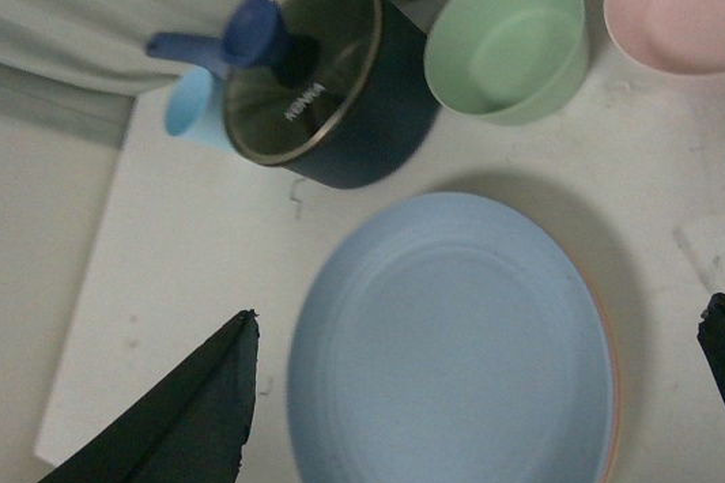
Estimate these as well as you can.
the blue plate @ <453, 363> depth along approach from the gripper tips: 169 millimetres
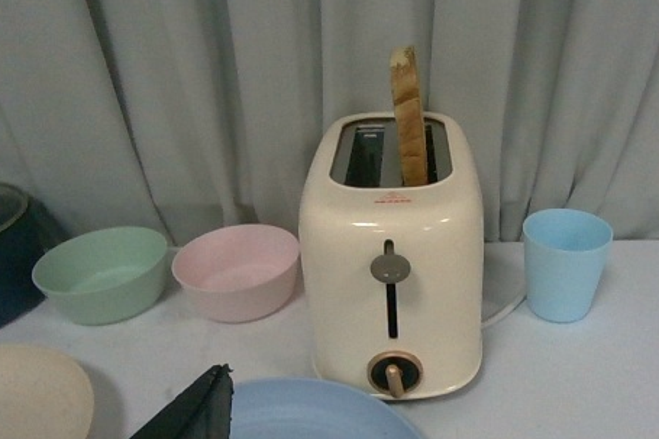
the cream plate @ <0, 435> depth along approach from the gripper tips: 210 millimetres
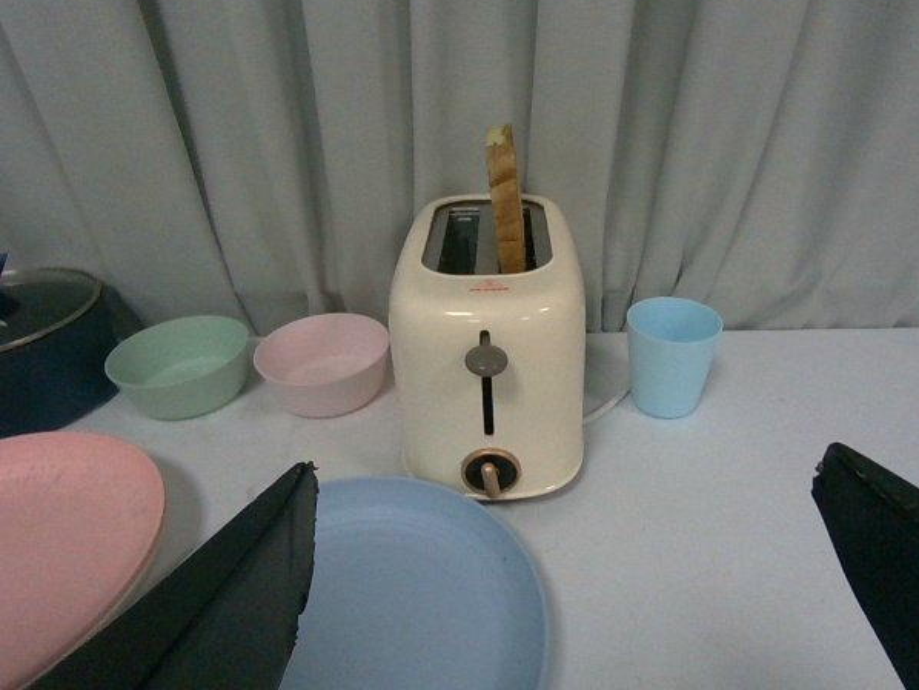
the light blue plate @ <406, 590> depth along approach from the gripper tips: 168 millimetres
